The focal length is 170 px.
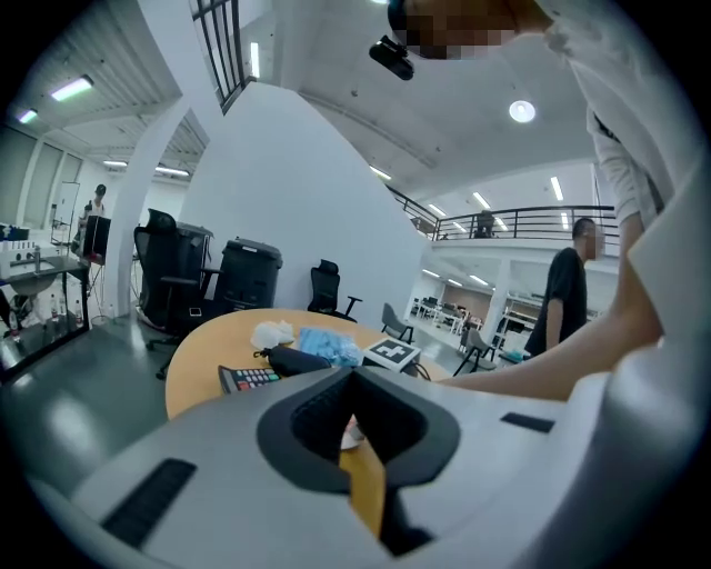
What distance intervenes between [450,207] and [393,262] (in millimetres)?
3208

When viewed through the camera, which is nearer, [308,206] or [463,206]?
[308,206]

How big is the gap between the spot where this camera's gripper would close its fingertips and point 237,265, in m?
1.644

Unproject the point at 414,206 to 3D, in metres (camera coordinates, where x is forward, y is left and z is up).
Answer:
(4.610, -1.786, 2.362)

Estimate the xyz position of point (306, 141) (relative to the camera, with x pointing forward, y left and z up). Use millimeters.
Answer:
(1858, 684, 1986)

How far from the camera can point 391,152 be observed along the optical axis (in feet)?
12.584

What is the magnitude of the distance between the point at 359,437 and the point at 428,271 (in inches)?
224.58

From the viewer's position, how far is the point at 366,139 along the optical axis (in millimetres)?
3642

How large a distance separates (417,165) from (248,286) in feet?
16.244

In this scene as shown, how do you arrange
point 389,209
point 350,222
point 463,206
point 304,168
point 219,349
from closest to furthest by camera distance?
point 219,349
point 304,168
point 350,222
point 389,209
point 463,206

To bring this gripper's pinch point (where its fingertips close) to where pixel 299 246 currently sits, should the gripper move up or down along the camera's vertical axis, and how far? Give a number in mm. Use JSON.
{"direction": "up", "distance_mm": 567}

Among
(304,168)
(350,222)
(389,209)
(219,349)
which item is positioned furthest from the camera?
(389,209)

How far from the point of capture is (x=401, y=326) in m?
2.007

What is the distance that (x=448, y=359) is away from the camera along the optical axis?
2947mm

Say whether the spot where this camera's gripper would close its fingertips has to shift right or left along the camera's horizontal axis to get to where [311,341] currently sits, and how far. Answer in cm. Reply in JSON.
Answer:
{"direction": "left", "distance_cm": 15.0}

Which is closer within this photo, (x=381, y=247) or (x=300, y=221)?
(x=300, y=221)

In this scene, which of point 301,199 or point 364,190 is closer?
point 301,199

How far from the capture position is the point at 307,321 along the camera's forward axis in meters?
0.814

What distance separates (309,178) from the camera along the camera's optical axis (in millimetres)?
2013

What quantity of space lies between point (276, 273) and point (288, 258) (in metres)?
0.523

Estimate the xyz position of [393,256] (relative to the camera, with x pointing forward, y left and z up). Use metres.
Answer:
(3.045, -0.714, 0.531)

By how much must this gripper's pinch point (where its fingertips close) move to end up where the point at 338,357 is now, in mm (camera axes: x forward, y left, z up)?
(390, 62, -175)

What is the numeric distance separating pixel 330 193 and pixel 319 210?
308mm

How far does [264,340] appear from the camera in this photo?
1.452ft

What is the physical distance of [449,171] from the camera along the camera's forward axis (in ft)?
11.842

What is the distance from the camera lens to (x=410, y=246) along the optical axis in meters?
3.235

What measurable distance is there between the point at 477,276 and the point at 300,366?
5832mm
